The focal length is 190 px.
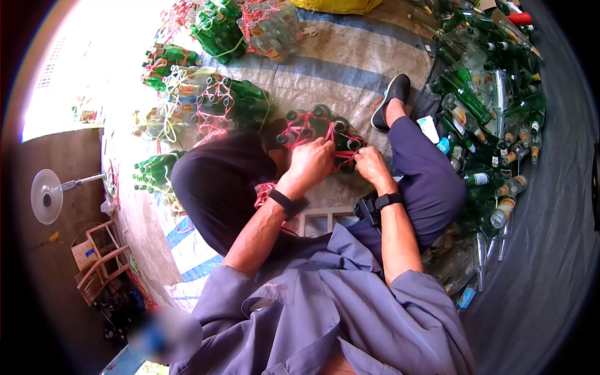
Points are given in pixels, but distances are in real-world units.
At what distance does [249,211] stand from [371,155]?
1.001 ft

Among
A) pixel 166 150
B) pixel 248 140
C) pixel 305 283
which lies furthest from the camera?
pixel 166 150

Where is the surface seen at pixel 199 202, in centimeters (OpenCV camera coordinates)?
(-21.5, 2.7, 31.9)

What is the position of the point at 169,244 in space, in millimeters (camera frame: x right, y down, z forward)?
(-975, 384, 1003)

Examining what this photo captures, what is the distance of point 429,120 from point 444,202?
485 millimetres

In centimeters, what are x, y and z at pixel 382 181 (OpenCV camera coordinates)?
(14.5, -1.3, 38.8)

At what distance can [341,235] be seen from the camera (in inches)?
15.56

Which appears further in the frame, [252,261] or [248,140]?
[248,140]

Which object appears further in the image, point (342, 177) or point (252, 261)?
point (342, 177)

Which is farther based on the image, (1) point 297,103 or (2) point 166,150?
(2) point 166,150

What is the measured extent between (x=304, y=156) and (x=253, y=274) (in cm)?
27.2

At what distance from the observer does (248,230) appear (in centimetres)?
35.2

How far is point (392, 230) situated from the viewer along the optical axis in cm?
34.9

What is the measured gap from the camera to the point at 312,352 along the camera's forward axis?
0.15 meters

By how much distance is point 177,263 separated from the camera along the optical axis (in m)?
1.03

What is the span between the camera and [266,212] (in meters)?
0.37

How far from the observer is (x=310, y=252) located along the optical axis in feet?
1.34

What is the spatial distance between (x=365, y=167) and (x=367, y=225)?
0.14 meters

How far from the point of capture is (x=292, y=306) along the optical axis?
237 millimetres

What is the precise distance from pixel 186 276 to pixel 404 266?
138.3 centimetres

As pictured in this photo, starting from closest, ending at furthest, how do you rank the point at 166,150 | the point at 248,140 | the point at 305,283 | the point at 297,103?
the point at 305,283
the point at 248,140
the point at 297,103
the point at 166,150

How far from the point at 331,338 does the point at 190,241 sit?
1.10 m

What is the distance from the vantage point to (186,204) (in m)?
0.32
